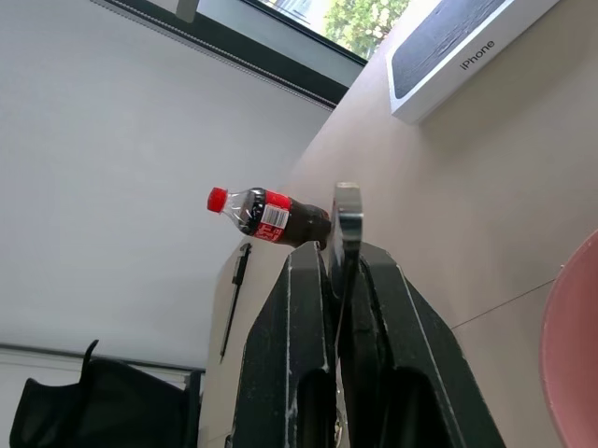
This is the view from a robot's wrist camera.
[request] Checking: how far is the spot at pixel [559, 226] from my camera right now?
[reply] around 21cm
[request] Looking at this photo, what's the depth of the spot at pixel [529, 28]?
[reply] around 27cm
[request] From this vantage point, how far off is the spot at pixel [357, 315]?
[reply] around 7cm
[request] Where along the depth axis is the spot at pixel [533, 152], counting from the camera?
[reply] around 24cm
